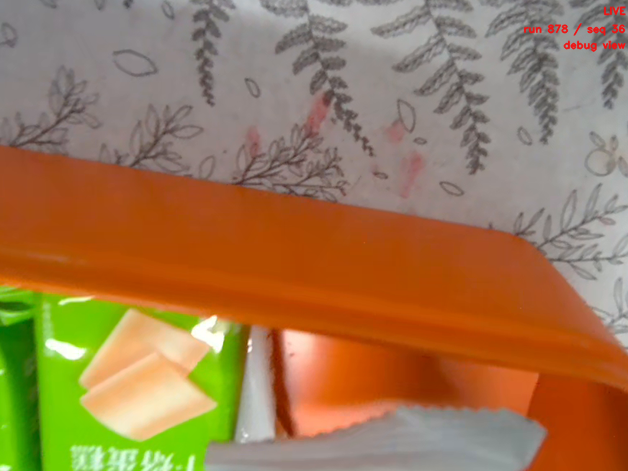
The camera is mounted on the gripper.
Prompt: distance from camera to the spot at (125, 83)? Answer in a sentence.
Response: From the viewpoint of this photo, the spot at (125, 83) is 0.128m away.

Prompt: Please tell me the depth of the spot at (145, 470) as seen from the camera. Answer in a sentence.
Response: From the viewpoint of this photo, the spot at (145, 470) is 0.123m away.

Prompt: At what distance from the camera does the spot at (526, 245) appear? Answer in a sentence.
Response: Seen from the camera, the spot at (526, 245) lies at a depth of 0.125m.

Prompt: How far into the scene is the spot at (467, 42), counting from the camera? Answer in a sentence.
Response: From the viewpoint of this photo, the spot at (467, 42) is 0.116m away.

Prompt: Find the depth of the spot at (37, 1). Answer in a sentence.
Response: In camera coordinates, the spot at (37, 1) has a depth of 0.123m.

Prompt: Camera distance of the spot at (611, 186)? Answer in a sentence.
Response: Along the camera's viewing axis, the spot at (611, 186) is 0.123m out.

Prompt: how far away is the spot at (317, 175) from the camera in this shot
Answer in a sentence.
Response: From the viewpoint of this photo, the spot at (317, 175) is 0.130m away.

